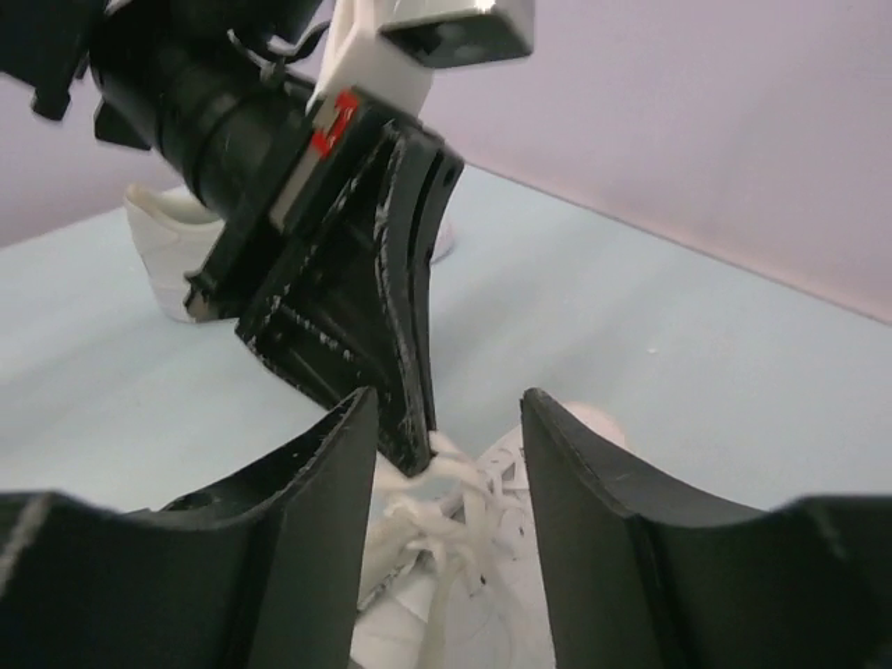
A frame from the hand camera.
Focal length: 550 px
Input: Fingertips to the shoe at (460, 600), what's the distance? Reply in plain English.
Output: The distance from the fingertips to the shoe at (460, 600) is 9.0 cm.
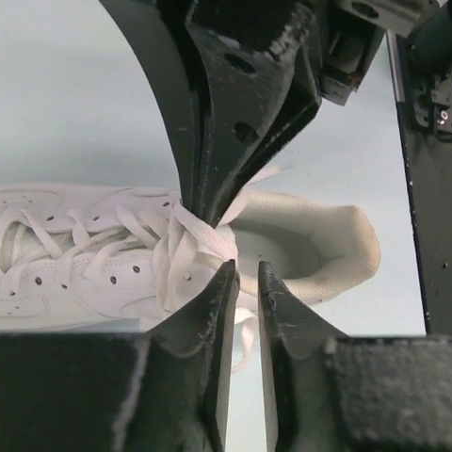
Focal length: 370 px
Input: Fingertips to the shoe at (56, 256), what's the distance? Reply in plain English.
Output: The distance from the fingertips to the shoe at (56, 256) is 10.5 cm.
